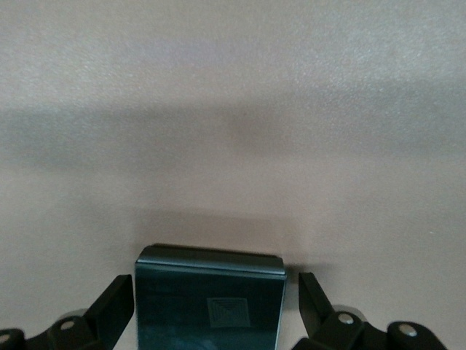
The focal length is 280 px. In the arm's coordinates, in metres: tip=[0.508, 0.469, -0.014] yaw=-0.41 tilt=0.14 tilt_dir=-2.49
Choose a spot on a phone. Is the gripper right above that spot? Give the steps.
Phone: pixel (210, 299)
Going straight down, the gripper lands at: (216, 278)
Error right in the image ≈ 0.001 m
Error up in the image ≈ 0.010 m (measured parallel to the ground, though from here the point appears below the landing spot)
Image right, in the arm's axes = (cos(yaw), sin(yaw)) = (cos(-0.41), sin(-0.41)) = (0.917, -0.399)
Image up, in the arm's axes = (-sin(yaw), cos(yaw)) = (0.399, 0.917)
Move = error right * image right + error up * image up = 0.001 * (0.917, -0.399) + 0.010 * (0.399, 0.917) = (0.005, 0.009) m
New position = tip + move = (0.508, 0.469) + (0.005, 0.009) = (0.513, 0.478) m
Length of the move = sqrt(0.005^2 + 0.009^2) = 0.010 m
Lined up (within 0.02 m)? 0.010 < 0.02, so yes
